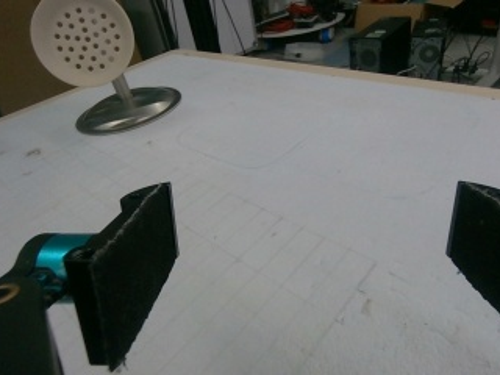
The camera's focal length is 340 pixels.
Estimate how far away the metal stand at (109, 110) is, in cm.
47.8
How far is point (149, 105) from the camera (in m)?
0.468
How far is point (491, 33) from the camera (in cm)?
221.5
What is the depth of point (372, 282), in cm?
20.3
